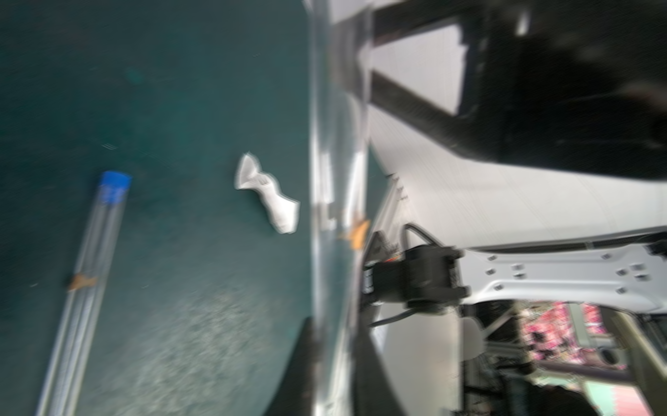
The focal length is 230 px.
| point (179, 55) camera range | 235mm. |
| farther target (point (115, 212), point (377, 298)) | Point (377, 298). |
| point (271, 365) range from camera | 239mm. |
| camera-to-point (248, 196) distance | 260mm. |
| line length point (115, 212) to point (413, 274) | 322mm. |
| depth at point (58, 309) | 141mm. |
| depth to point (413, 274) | 323mm. |
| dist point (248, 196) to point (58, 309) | 155mm. |
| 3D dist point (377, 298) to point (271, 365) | 195mm. |
